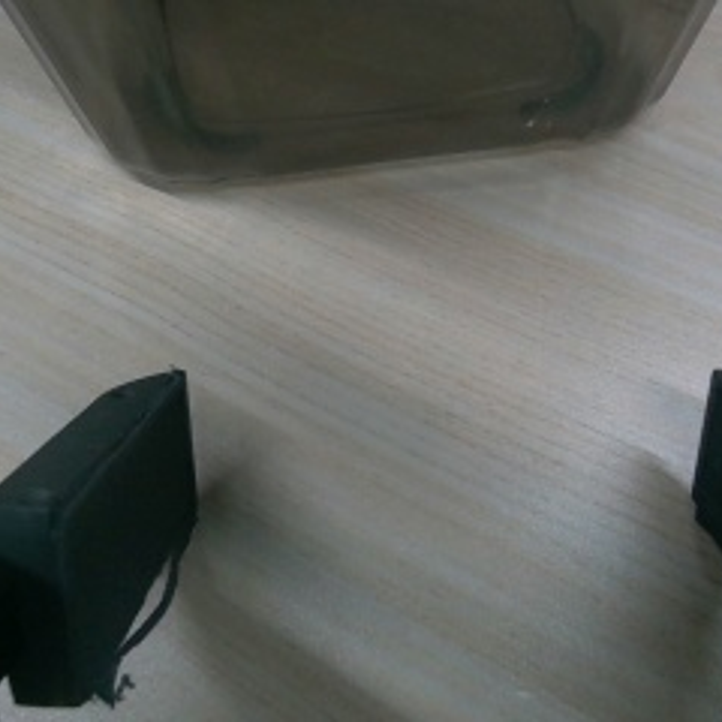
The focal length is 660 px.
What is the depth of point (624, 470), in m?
0.105
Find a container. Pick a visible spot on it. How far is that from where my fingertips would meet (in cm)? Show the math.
Where the fingertips would meet: at (438, 398), depth ~ 11.2 cm
Container: at (353, 91), depth ~ 11.8 cm
Forward = object depth - fingertip depth = 11.8 - 11.2 = 0.6 cm
Right of the fingertips ~ -1.5 cm
Down from the fingertips ~ -5.5 cm
Total distance = sqrt(forward**2 + right**2 + down**2) = sqrt(0.6**2 + (-1.5)**2 + (-5.5)**2) = 5.7 cm
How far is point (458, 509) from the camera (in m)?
0.103
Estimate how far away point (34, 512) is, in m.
0.056
